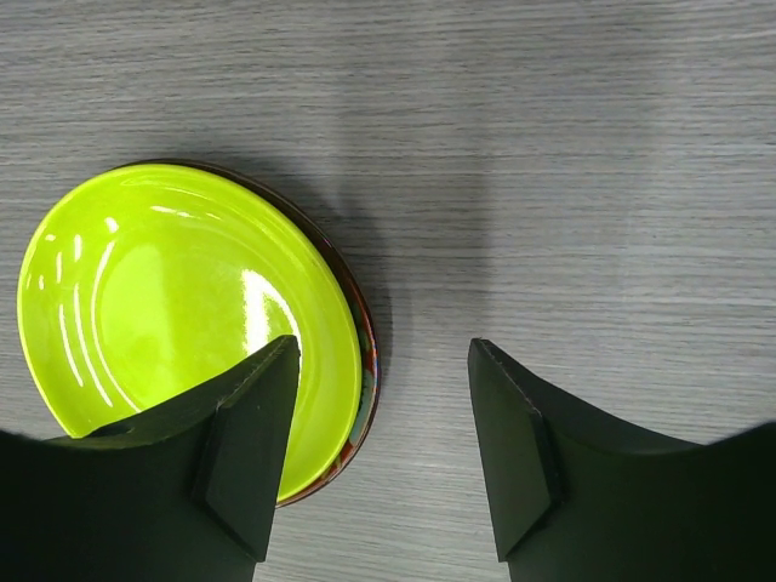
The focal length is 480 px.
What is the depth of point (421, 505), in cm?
22.3
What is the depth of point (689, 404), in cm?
18.7
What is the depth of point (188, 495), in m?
0.07
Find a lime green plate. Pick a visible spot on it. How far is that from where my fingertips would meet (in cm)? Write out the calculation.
Where the fingertips would meet: at (380, 347), depth ≈ 14.9 cm
Lime green plate: at (163, 272), depth ≈ 19.7 cm
Forward = object depth - fingertip depth = 19.7 - 14.9 = 4.8 cm
Right of the fingertips ≈ -9.2 cm
Down from the fingertips ≈ -2.6 cm
Distance = √(forward² + right² + down²) = √(4.8² + (-9.2)² + (-2.6)²) = 10.7 cm
